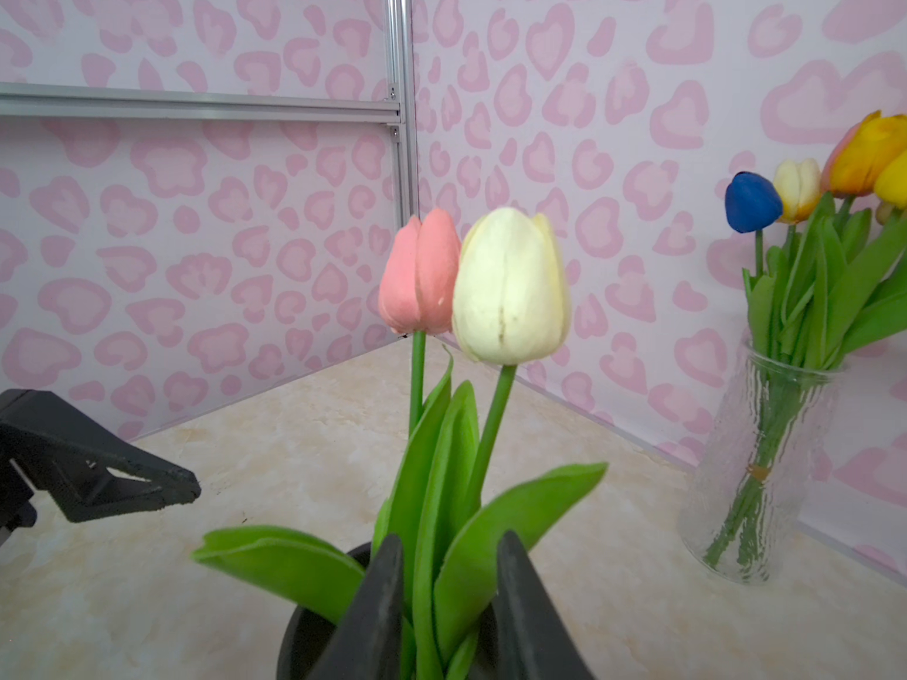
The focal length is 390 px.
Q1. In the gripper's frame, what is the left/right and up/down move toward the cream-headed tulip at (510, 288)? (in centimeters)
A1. It's 1.9 centimeters to the right and 4.8 centimeters up.

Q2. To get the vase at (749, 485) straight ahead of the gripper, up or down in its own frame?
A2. In the gripper's own frame, the vertical direction toward the vase at (749, 485) is down.

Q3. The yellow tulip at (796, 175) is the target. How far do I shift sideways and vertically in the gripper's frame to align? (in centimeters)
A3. In the tool frame, pointing the fingers straight at the yellow tulip at (796, 175) calls for a shift of 26.9 centimeters to the right and 5.2 centimeters up.

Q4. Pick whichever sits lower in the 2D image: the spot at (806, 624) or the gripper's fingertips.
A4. In the 2D image, the spot at (806, 624) appears lower than the gripper's fingertips.

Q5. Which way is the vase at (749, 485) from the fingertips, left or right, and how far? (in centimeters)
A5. 25.8 centimeters to the right.

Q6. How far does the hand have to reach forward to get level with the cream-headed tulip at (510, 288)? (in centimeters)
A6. That'd be 4.1 centimeters.

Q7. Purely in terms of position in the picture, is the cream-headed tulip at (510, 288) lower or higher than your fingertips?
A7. In the picture, the cream-headed tulip at (510, 288) appears higher than the fingertips.

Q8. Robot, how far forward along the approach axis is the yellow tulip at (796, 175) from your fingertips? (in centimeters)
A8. Close to 25.1 centimeters.

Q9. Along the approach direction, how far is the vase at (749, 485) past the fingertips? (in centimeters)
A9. Around 17.7 centimeters to go.

